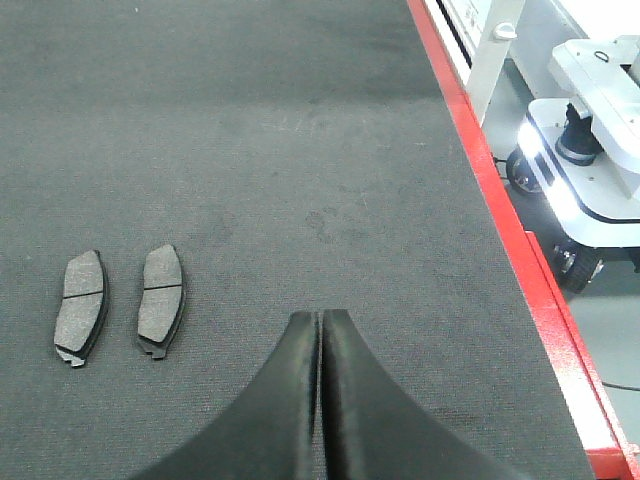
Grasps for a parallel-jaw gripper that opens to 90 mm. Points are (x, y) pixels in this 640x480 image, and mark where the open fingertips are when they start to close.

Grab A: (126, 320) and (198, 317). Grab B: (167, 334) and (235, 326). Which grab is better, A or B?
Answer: A

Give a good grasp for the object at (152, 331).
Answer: [[132, 299], [198, 293]]

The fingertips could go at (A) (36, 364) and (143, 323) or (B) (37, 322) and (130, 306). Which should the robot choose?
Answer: B

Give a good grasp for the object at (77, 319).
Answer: [[51, 307], [121, 296]]

